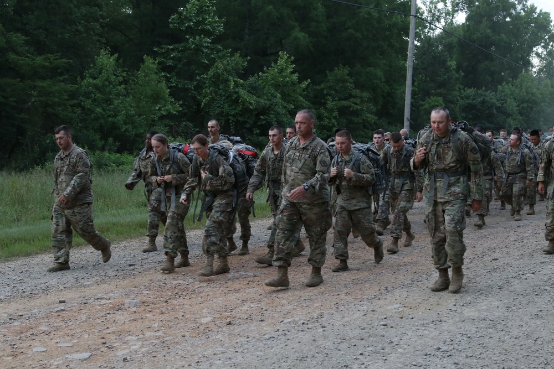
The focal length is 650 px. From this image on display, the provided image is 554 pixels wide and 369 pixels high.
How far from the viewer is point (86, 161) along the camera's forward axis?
33.2ft

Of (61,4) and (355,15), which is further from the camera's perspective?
(355,15)

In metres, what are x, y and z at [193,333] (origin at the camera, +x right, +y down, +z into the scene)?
(-0.85, 1.51, 6.57)

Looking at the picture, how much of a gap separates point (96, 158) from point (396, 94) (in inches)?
1102

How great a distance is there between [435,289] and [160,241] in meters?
6.44

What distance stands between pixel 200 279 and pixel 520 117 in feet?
190

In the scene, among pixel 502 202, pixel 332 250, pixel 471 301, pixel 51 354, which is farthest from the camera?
pixel 502 202

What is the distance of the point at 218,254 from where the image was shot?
364 inches

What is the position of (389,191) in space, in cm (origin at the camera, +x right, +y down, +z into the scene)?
(208, 12, 1193)

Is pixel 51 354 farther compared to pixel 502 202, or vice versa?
pixel 502 202

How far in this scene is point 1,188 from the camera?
657 inches

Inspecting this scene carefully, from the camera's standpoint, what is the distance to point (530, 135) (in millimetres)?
13953

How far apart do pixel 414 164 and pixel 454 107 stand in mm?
47277

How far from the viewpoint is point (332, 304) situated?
7.37 m

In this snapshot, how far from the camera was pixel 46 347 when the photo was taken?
625 centimetres

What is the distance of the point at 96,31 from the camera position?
31.1 meters

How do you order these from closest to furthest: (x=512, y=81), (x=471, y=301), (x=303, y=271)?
1. (x=471, y=301)
2. (x=303, y=271)
3. (x=512, y=81)

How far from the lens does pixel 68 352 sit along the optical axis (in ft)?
19.9

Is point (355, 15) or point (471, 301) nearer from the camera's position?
point (471, 301)

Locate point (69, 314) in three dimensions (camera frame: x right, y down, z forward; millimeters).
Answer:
(-2384, 1496, 7438)

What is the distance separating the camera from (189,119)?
32750 mm

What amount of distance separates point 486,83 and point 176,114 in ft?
154

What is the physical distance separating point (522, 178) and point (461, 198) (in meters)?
8.59
